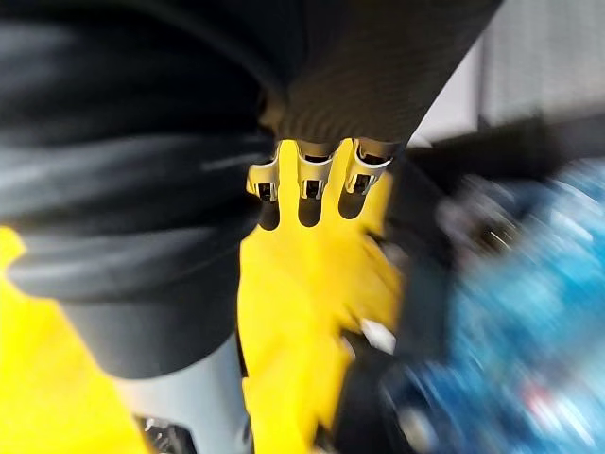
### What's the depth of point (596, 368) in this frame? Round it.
23cm.

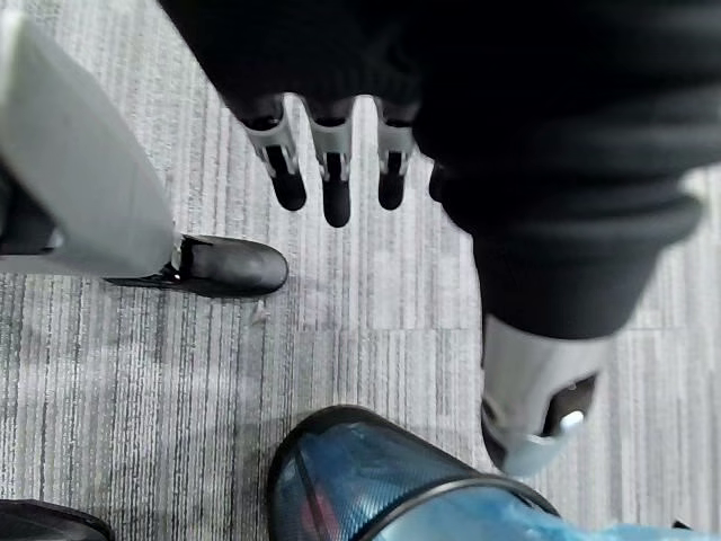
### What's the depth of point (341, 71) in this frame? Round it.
7cm.

